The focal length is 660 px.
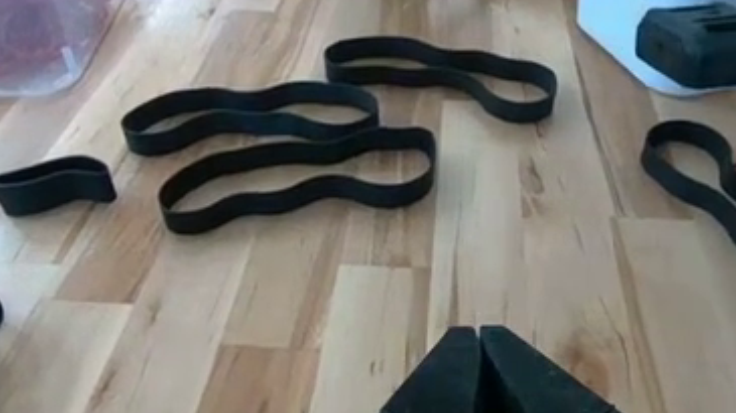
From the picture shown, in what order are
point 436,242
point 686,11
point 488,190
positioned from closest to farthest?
point 686,11
point 436,242
point 488,190

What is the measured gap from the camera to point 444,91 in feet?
1.371

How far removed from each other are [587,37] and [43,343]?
38.8 cm

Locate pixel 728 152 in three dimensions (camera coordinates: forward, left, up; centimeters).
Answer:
(34.4, -19.8, 3.0)

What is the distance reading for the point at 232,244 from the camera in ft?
1.061

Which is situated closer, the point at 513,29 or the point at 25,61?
the point at 25,61

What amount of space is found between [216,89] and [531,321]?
0.235 metres

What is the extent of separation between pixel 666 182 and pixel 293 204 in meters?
0.196

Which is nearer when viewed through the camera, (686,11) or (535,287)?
(686,11)

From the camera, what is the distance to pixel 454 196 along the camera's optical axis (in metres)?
0.342

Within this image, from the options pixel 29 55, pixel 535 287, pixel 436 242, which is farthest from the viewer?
pixel 29 55

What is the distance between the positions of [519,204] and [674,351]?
109 millimetres

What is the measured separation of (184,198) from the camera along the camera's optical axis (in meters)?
0.349

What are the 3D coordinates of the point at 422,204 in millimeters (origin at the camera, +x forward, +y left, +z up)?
(339, -29, 1)

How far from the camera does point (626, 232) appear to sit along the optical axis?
1.036 feet

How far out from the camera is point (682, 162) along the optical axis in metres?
0.355

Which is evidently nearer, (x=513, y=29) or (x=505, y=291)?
(x=505, y=291)

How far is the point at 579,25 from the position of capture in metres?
0.476

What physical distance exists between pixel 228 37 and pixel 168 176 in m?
0.154

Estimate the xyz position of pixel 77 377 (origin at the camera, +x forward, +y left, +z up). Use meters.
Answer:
(0.271, 0.117, -0.070)

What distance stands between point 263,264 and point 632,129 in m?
0.229

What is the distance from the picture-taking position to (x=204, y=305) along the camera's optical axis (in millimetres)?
296

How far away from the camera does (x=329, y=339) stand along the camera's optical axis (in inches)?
10.93
